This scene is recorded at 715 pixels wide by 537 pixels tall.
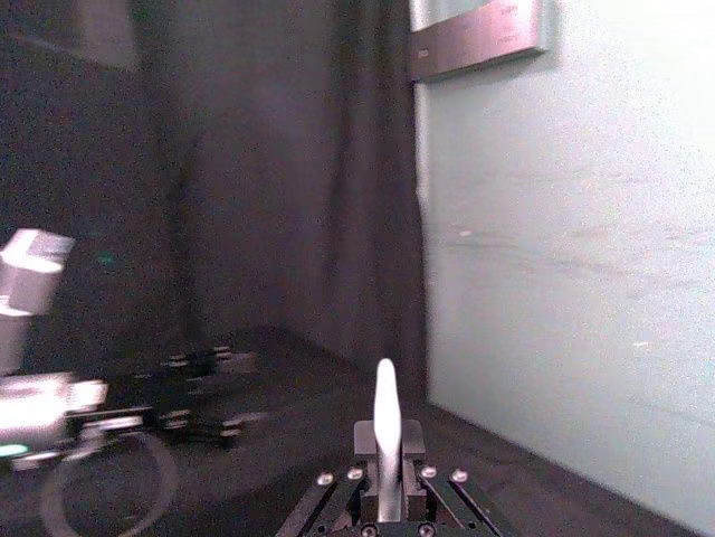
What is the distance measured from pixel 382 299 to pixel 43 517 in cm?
65.4

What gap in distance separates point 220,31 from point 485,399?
0.827 meters

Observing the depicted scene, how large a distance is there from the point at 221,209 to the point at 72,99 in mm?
276

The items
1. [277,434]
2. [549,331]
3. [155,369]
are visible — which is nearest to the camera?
[155,369]

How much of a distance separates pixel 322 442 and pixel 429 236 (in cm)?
53.4

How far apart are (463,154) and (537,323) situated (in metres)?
0.335

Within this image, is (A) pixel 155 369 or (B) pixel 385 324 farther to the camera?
(B) pixel 385 324

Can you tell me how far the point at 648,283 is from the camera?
619mm

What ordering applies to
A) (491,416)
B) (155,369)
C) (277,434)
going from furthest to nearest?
(491,416) > (277,434) > (155,369)

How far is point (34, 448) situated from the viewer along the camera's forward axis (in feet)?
1.061

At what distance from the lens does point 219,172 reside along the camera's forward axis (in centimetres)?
78.5

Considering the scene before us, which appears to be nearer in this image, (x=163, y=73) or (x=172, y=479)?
(x=172, y=479)

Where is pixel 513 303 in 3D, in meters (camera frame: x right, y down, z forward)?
(0.282, 0.062, 0.791)

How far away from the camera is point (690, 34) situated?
539mm

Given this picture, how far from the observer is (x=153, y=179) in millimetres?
736

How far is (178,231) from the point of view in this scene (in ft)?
2.538

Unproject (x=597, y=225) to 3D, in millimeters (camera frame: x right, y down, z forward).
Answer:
(362, -66, 659)

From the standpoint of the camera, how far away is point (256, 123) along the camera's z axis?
0.792 metres

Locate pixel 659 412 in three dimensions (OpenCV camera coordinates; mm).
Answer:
(440, 207, 634)

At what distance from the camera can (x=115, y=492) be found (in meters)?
0.427

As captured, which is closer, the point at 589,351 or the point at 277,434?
the point at 277,434

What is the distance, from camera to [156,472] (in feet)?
1.482

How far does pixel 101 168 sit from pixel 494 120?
65.6cm
